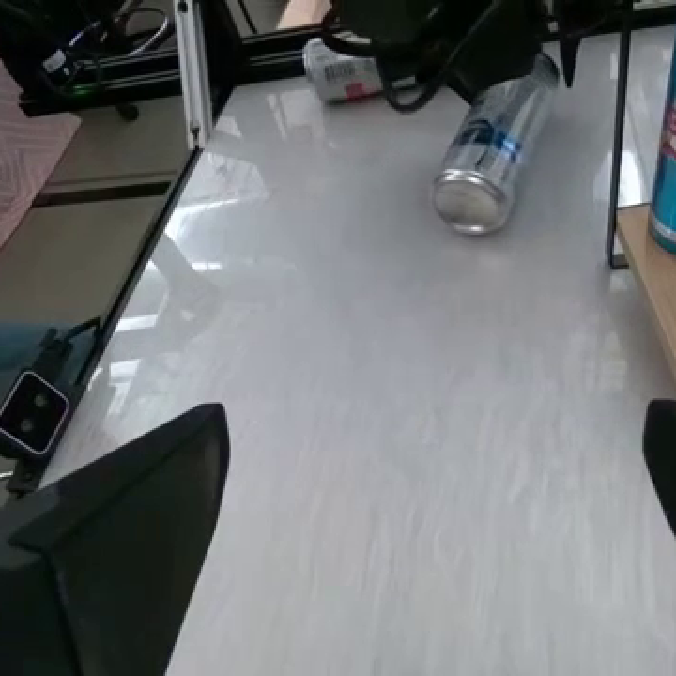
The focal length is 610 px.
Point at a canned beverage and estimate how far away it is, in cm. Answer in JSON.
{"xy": [507, 113], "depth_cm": 44.8}
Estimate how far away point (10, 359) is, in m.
0.700
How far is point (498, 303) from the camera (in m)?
0.401
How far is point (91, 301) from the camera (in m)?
1.705
